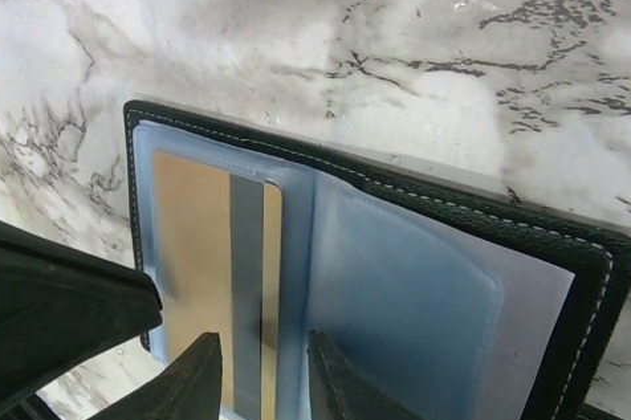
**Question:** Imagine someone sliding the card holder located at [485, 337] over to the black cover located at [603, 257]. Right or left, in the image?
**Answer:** Right.

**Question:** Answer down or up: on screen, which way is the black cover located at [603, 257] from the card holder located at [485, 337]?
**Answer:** Up.

